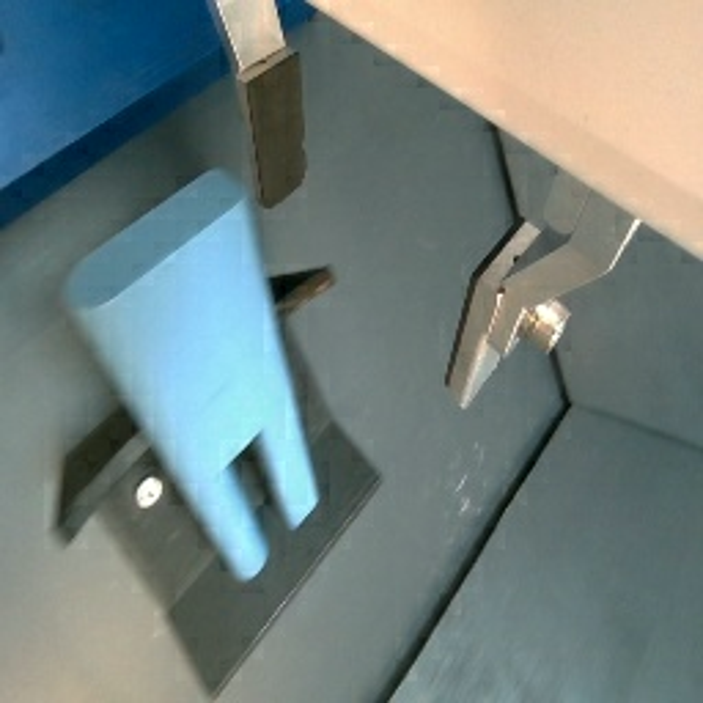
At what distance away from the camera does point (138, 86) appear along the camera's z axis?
0.162 m

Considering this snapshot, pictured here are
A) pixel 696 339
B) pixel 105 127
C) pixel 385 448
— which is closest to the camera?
pixel 105 127

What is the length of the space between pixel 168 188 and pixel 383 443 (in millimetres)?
177

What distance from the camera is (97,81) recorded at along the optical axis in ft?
0.507

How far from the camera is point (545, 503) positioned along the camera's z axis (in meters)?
0.354

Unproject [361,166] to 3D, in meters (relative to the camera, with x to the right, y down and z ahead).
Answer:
(0.011, -0.089, 0.274)

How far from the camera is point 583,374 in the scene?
381 millimetres

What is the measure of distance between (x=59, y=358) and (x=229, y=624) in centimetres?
12.5

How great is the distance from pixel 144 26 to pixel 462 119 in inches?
9.10

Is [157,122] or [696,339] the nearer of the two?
[157,122]

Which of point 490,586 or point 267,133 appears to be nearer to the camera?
point 267,133

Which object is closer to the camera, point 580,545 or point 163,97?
point 163,97

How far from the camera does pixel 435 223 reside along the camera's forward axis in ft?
1.015

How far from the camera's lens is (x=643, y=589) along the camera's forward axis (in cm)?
33.1

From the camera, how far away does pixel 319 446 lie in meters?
0.256

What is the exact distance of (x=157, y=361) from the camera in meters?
0.126

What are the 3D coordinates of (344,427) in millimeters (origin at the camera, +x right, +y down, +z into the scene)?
(1, 36, 276)

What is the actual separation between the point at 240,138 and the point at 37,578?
18.8cm

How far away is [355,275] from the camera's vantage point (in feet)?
0.904

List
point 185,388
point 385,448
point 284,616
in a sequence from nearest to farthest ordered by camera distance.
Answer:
point 185,388
point 284,616
point 385,448

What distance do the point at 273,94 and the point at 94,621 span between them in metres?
0.201

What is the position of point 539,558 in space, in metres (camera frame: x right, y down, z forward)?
(0.155, 0.123, 0.336)

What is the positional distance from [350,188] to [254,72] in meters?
0.153
